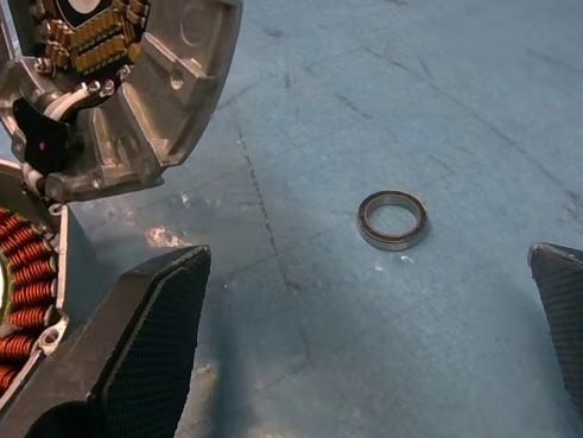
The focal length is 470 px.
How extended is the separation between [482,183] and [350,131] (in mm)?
50

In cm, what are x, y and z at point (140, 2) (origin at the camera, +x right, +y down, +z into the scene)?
(-2.9, -4.2, 9.2)

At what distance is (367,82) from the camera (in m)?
0.19

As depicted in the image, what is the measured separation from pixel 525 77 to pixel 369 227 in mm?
107

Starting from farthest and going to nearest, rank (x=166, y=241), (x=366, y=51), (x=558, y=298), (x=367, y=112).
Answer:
1. (x=366, y=51)
2. (x=367, y=112)
3. (x=166, y=241)
4. (x=558, y=298)

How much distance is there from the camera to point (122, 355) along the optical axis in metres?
0.07

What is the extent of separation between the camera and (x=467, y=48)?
0.668 ft

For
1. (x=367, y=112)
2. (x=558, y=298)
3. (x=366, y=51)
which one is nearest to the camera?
(x=558, y=298)

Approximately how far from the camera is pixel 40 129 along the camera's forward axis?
0.366 ft

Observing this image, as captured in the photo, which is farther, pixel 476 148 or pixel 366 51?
pixel 366 51

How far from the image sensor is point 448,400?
0.332ft

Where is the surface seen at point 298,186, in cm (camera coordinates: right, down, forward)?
(0.3, -1.0, 15.3)

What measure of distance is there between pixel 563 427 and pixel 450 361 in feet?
0.08

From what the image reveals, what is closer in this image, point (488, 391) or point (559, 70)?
point (488, 391)

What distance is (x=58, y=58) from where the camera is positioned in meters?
0.11

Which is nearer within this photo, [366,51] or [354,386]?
[354,386]

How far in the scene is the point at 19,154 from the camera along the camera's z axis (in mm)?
120

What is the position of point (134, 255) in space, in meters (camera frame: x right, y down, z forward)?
(-0.045, 0.011, 0.138)

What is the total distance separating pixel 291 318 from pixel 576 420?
0.07 m

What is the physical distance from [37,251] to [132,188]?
0.03 meters

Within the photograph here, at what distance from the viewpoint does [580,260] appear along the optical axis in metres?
0.08

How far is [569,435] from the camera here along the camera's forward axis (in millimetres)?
94

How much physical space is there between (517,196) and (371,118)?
0.06 meters
